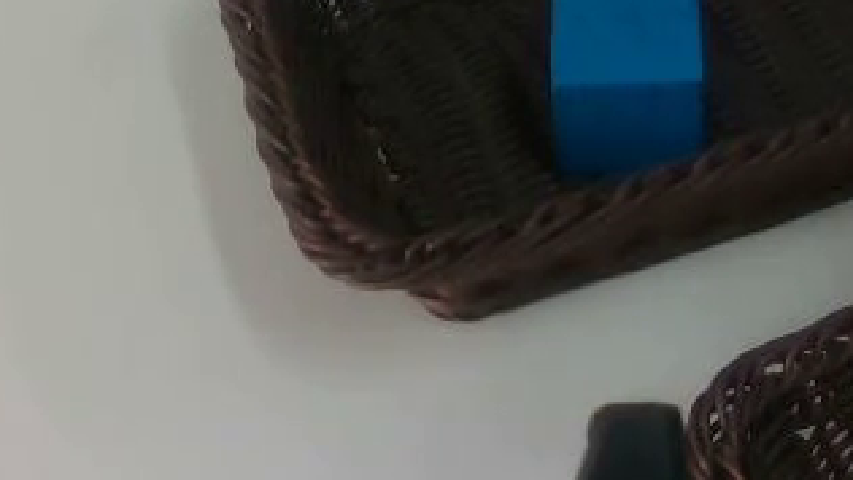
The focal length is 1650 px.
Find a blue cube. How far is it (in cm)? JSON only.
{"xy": [627, 71], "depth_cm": 52.9}
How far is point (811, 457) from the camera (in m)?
0.468
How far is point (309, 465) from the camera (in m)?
0.514
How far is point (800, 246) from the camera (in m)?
0.561
